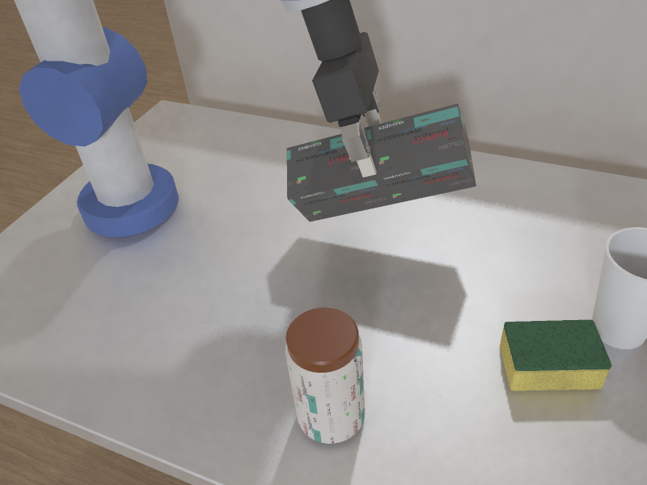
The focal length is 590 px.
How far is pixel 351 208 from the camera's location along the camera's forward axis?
730mm

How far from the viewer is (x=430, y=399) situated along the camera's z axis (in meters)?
0.600

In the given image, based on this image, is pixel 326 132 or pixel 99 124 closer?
pixel 99 124

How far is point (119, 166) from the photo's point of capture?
2.569 feet

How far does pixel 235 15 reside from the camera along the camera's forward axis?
3.430 ft

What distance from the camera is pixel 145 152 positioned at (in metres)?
0.988

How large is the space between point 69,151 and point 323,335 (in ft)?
7.753

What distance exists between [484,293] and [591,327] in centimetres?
13.2

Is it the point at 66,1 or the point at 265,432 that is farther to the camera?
the point at 66,1

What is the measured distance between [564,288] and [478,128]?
0.390m

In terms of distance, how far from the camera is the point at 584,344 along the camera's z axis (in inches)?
23.13

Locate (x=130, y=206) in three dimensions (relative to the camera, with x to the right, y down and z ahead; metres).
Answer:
(-0.270, -0.050, 0.821)

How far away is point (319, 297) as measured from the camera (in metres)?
0.715

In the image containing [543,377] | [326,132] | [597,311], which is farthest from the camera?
[326,132]

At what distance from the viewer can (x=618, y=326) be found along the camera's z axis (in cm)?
60.6

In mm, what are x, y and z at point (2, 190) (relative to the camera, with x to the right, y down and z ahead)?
(-1293, -210, 2358)

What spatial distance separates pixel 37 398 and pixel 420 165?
0.489 metres
